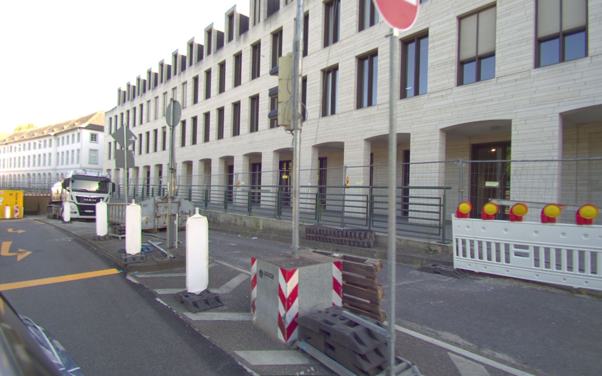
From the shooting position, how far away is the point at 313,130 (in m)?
17.4

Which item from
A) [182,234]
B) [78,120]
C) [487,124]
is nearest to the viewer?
[487,124]

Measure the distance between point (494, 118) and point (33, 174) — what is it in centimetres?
9134

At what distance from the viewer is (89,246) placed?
9.63m

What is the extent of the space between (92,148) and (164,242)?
2313 inches

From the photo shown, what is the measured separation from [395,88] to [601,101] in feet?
32.7

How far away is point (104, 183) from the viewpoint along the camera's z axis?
75.7ft

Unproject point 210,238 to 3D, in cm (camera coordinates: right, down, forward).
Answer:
(-314, 185, 1147)

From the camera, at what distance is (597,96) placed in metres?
8.62

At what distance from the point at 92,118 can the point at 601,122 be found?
244 ft

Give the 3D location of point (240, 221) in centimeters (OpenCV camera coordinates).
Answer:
(-236, 141, 1313)

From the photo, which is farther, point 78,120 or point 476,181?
point 78,120

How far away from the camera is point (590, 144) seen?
10.9 meters

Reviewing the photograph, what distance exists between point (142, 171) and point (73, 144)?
31.9 meters

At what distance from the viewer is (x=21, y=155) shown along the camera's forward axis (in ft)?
252

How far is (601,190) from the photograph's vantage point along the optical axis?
10.7 meters

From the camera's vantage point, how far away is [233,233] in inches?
490

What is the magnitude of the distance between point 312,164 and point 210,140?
491 inches

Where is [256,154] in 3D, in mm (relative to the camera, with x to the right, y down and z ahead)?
(-2897, -2308, 22913)

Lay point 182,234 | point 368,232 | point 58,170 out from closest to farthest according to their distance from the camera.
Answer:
point 368,232, point 182,234, point 58,170

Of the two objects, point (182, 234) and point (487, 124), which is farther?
point (182, 234)

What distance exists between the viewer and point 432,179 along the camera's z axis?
40.0 feet

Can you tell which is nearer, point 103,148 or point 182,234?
point 182,234
